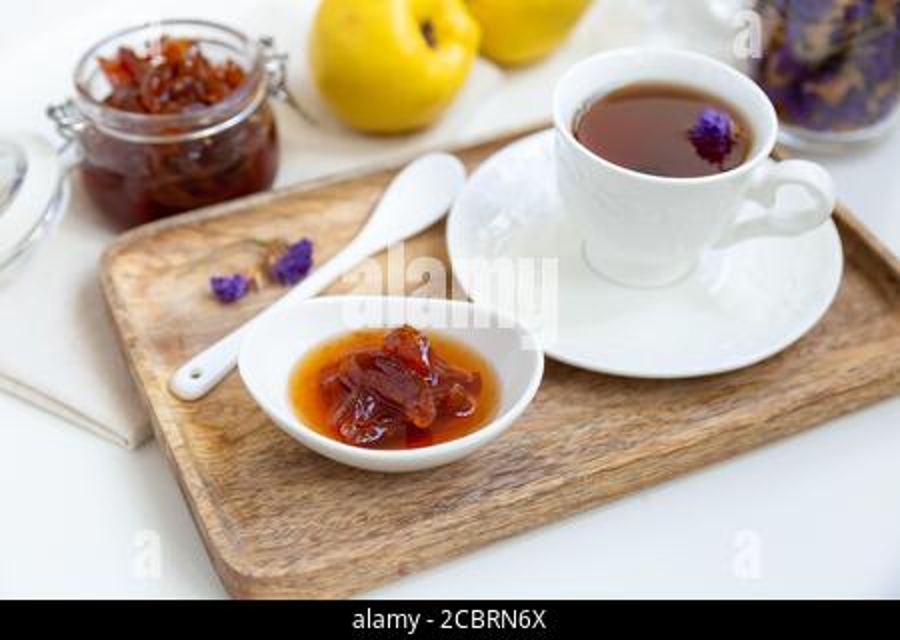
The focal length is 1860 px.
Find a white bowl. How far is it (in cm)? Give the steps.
Location: (383, 313)
Endpoints: (239, 361), (543, 373)
Size in the image = √((543 - 239)² + (373 - 361)²) = 304 px
Actual size ≈ 10.3 cm
Distance = focal length · actual size / size in the image = 1860 · 10.3 / 304 = 63.0 cm
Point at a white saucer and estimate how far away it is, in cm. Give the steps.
Location: (621, 317)
Endpoints: (449, 237), (813, 325)
Size in the image = √((813 - 449)² + (325 - 237)²) = 374 px
Actual size ≈ 13.5 cm
Distance = focal length · actual size / size in the image = 1860 · 13.5 / 374 = 67.1 cm
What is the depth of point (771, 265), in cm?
68.2
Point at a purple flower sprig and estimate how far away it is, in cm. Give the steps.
Location: (271, 269)
Endpoints: (213, 295), (311, 251)
Size in the image = √((311 - 213)² + (295 - 251)²) = 107 px
Actual size ≈ 4.0 cm
Distance = focal length · actual size / size in the image = 1860 · 4.0 / 107 = 69.5 cm
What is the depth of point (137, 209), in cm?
71.8
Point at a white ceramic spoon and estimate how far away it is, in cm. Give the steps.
Location: (375, 237)
Endpoints: (173, 393), (461, 163)
Size in the image = √((461 - 173)² + (393 - 163)²) = 369 px
Actual size ≈ 14.0 cm
Distance = focal length · actual size / size in the image = 1860 · 14.0 / 369 = 70.6 cm
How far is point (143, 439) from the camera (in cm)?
64.4
